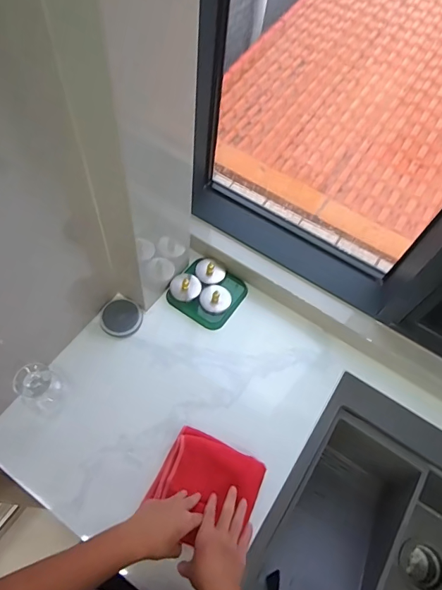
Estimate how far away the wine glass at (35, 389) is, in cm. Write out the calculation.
Edge pixels: (17, 370), (61, 403)
Physical span: about 9.9 cm
Span in the image = sqrt((61 - 17)^2 + (403 - 370)^2) = 55 px
Focal length: about 390 px
Depth = focal length * physical span / span in the image = 390 * 9.9 / 55 = 70.2 cm
